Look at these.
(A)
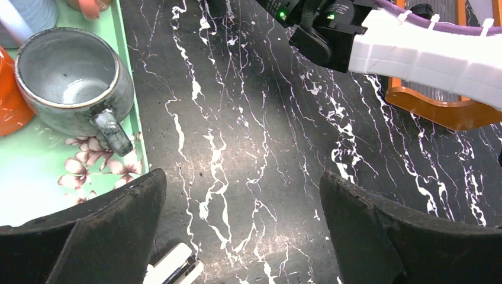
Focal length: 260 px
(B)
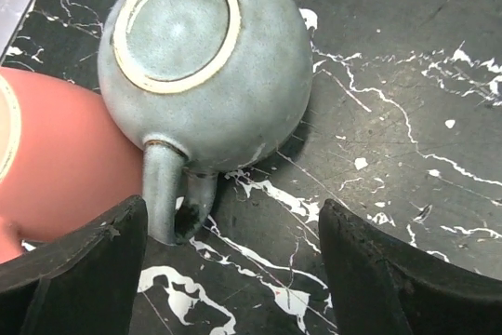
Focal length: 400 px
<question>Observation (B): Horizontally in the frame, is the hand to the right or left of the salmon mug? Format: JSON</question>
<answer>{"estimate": "right"}</answer>
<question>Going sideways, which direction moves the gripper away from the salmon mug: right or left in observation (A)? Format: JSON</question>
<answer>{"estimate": "right"}</answer>
